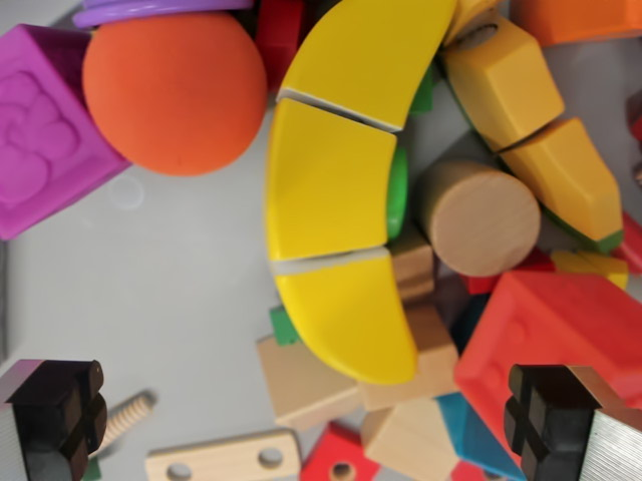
At what distance from the camera does the point at <615, 79> appear, in centimeters?
Answer: Estimated at 22cm.
Camera distance of the point at <413, 412>, in centimeters?
Answer: 25cm.
which one closer to camera, the point at <509, 255> or the point at <344, 202>?
Answer: That would be the point at <344, 202>.
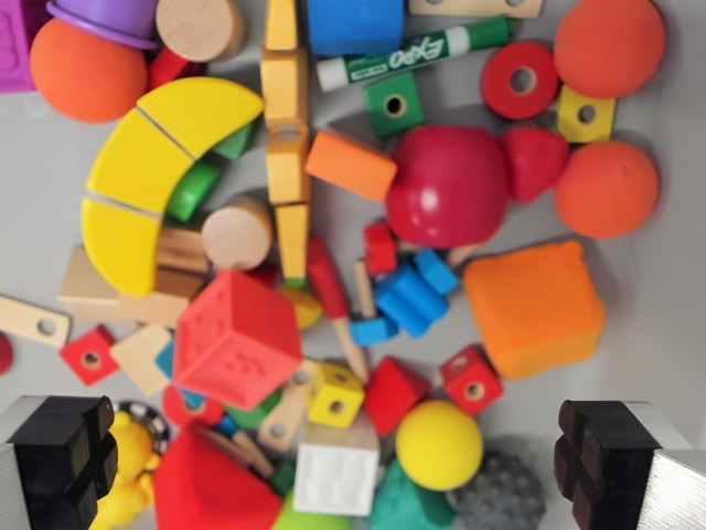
At what distance from the camera does the point at <367, 283> appear, in centimeters?
Answer: Estimated at 40cm.
Camera distance of the point at <180, 392>, in centimeters?
Answer: 42cm.
which one closer to camera, the point at <559, 29> or the point at <3, 349>?
Answer: That would be the point at <559, 29>.
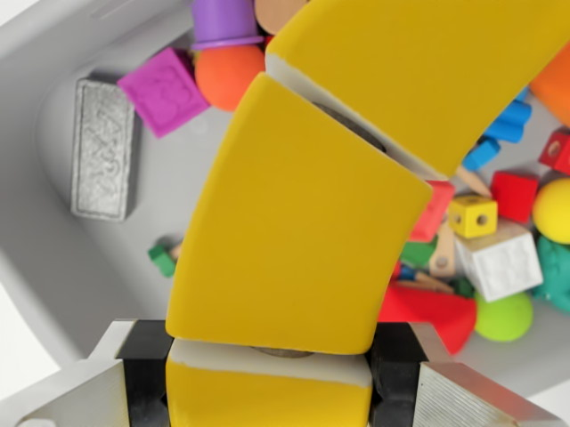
At what distance from the camera does the point at <460, 343> appear, in centimeters?
Answer: Estimated at 45cm.
Camera distance of the point at <115, 300>, in centimeters?
Answer: 45cm.
which one closer to camera, the point at <320, 318> or the point at <478, 277>?
Answer: That would be the point at <320, 318>.
